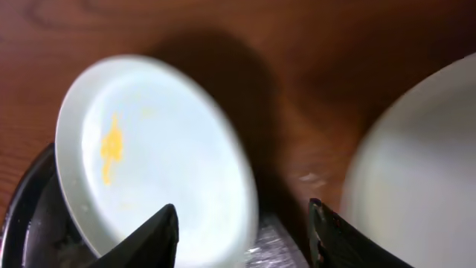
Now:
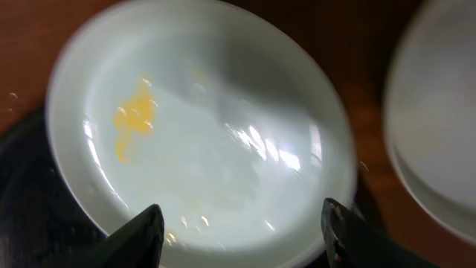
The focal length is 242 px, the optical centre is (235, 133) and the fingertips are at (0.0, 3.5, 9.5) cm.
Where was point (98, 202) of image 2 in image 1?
[91, 220]
